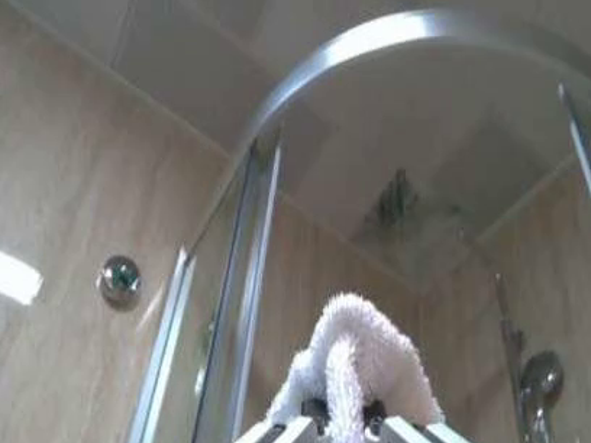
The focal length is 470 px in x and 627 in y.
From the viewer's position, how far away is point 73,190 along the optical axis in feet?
3.89

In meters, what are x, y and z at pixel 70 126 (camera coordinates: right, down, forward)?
(-0.587, -0.184, 1.260)

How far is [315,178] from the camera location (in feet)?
4.69

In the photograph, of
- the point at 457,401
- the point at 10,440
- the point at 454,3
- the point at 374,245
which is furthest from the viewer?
the point at 374,245

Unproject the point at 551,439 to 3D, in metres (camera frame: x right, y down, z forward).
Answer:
(0.579, 0.370, 1.007)

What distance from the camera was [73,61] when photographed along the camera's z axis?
1.35 meters

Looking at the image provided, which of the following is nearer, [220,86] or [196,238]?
[196,238]

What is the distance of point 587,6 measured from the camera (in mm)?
1099

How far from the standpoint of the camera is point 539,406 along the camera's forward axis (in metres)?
1.06

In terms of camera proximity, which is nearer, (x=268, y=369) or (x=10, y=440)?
(x=10, y=440)

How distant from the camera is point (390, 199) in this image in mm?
1434

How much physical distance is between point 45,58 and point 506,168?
4.233ft

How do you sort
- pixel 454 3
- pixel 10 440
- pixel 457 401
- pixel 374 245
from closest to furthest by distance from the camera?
pixel 10 440 < pixel 454 3 < pixel 457 401 < pixel 374 245

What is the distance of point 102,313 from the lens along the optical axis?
3.594 ft

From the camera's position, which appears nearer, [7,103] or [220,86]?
[7,103]

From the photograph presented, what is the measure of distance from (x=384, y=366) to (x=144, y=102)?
1.35 m

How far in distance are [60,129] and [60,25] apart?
245 mm

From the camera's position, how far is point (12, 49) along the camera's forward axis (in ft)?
4.14

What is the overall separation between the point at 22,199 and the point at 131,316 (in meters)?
0.32

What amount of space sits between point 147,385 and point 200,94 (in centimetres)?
65.5

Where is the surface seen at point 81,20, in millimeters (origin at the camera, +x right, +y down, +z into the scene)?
(-576, -405, 1315)

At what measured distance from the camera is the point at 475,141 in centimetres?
127.9

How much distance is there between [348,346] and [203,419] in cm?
54.8
